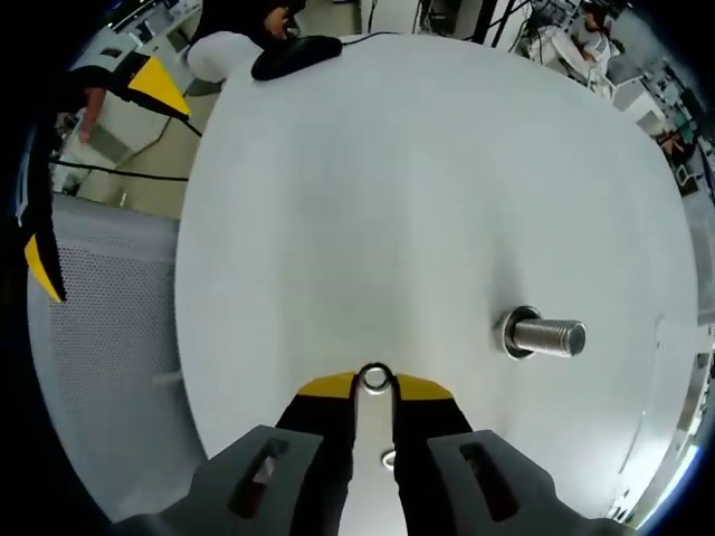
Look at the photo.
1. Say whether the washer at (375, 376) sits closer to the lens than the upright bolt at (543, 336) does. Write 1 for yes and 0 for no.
0
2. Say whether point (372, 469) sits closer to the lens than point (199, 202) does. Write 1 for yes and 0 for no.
1
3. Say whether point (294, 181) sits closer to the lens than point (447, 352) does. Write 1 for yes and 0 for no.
0
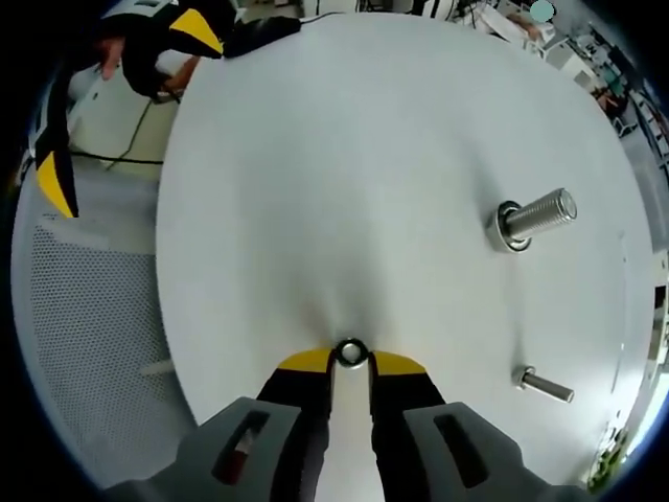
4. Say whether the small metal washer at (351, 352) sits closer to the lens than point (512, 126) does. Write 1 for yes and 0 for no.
1
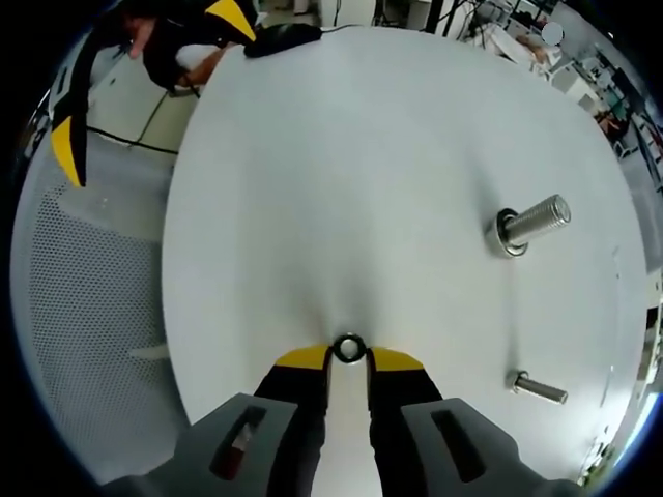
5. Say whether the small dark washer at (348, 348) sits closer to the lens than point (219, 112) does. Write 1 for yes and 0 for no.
1
